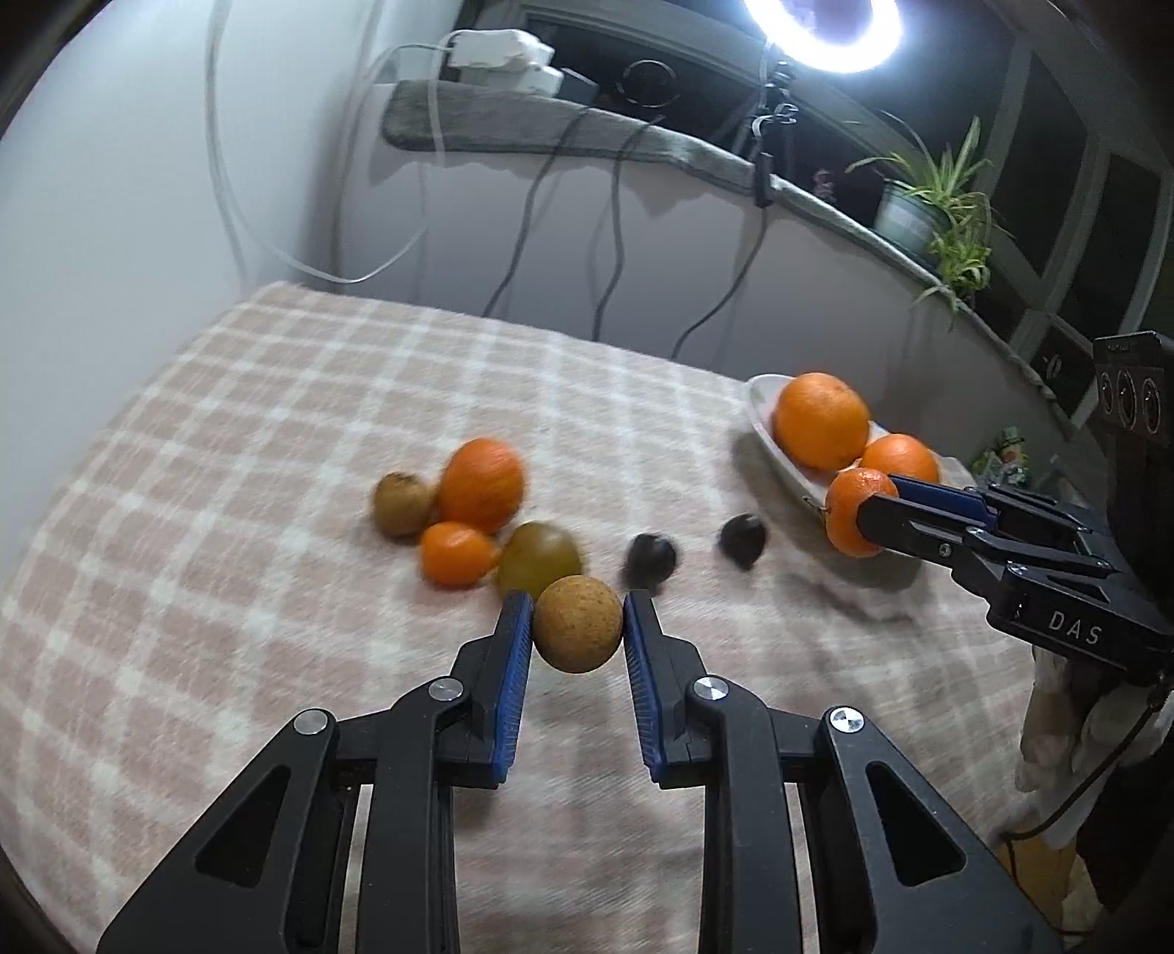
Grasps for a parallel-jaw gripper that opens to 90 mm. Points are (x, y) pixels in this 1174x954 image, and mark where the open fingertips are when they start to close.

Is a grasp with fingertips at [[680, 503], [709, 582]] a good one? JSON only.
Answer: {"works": false, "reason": "misses"}

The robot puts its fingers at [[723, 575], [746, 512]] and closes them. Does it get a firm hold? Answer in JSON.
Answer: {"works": true}

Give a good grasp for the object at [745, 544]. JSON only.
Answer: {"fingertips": [[714, 498], [776, 593]]}

